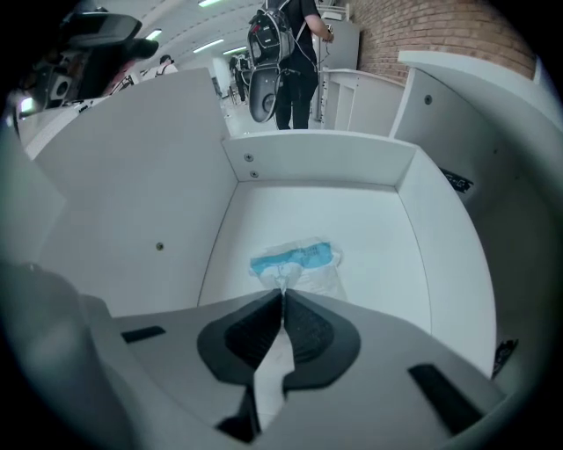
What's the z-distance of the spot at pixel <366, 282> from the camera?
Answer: 137 millimeters
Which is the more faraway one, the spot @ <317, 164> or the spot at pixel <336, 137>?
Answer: the spot @ <317, 164>
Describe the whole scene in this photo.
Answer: A wide-angle view looks past a gripper with black fingertips into a white, box-like compartment holding a crumpled clear and blue plastic item. Beyond it, a person in dark clothes stands with a backpack on. There is a brick wall on the right and bright strip lights on the ceiling.
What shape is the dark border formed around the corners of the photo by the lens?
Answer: Rounded, like a circle
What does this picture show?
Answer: It shows a gripper over a white compartment with a crumpled blue and clear plastic item in it, and a person wearing a backpack in the background.
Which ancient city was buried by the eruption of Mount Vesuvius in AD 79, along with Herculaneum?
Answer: Pompeii
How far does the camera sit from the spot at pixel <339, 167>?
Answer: 187 millimeters
